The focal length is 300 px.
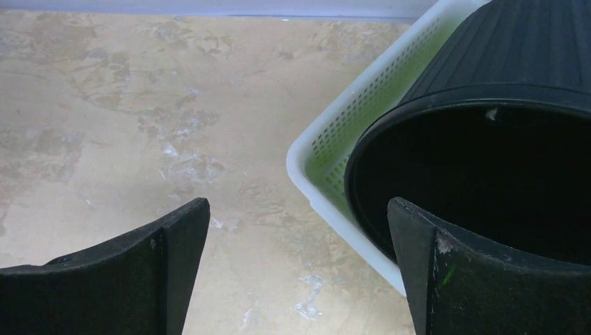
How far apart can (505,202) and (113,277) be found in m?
0.375

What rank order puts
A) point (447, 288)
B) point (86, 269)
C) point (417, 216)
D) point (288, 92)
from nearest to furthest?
point (86, 269) → point (447, 288) → point (417, 216) → point (288, 92)

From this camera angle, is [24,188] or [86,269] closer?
[86,269]

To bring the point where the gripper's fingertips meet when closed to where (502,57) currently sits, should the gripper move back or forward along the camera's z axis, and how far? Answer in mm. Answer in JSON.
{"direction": "forward", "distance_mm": 50}

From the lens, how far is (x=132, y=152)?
17.98 inches

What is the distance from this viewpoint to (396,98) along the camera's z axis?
45.5 centimetres

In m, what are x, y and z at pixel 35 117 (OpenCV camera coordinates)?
(-0.421, -0.085, 0.469)

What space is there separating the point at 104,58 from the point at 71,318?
1.823 ft

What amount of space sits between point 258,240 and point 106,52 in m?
0.402

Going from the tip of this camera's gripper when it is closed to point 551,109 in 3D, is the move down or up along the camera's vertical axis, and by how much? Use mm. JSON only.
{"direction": "up", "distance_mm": 47}

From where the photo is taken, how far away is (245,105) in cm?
47.4

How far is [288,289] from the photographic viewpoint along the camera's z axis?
1.357ft

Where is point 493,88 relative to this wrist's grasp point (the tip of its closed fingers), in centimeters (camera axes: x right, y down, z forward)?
(10.9, -6.2, 1.7)

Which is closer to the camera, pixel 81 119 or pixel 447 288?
pixel 447 288

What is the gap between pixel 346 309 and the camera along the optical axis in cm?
40.8

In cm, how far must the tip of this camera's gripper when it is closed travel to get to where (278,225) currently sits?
29.2

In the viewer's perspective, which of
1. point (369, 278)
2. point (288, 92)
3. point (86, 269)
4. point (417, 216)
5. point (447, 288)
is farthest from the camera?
point (288, 92)

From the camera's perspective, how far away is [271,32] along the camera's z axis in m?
0.504

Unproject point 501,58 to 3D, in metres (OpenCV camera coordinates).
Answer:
(0.135, -0.076, 0.200)

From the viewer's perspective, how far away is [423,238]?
4.25 inches

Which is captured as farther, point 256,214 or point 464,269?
point 256,214

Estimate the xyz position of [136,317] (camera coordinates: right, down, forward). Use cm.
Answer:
(-4.7, 4.1, 8.4)

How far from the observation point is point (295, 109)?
0.472 metres

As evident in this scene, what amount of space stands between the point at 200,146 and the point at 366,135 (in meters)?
0.303

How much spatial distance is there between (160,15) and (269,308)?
50.7cm

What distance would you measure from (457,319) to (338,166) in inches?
13.93

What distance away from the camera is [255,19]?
0.509 m
